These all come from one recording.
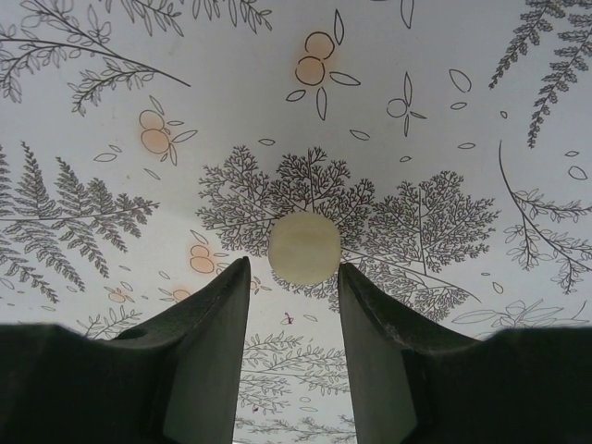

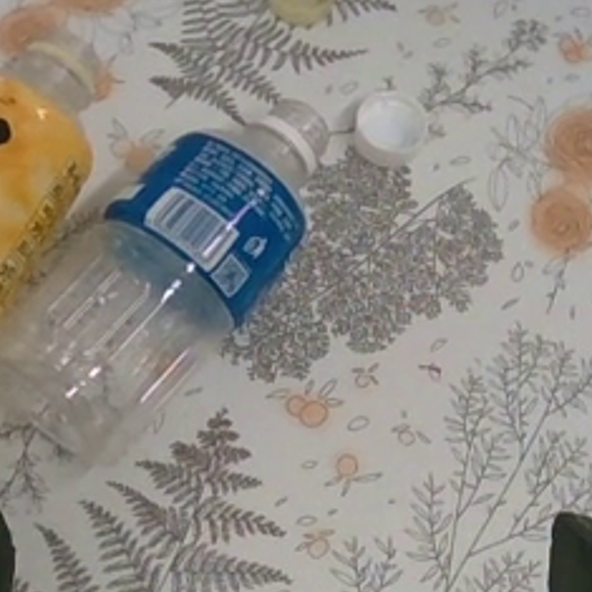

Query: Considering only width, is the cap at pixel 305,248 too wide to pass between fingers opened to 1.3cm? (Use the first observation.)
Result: yes
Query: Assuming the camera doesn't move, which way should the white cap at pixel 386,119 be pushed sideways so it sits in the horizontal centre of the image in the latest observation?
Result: left
